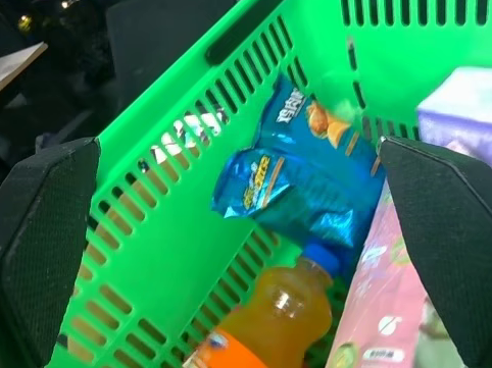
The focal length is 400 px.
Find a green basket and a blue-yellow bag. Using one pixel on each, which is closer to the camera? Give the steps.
Green basket: at (288, 18), depth ~ 34.9 cm
Blue-yellow bag: at (293, 180), depth ~ 29.3 cm
Depths: 29.3 < 34.9
Closer to the camera: blue-yellow bag
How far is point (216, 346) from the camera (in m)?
0.27
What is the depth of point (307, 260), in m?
0.29
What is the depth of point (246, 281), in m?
0.35
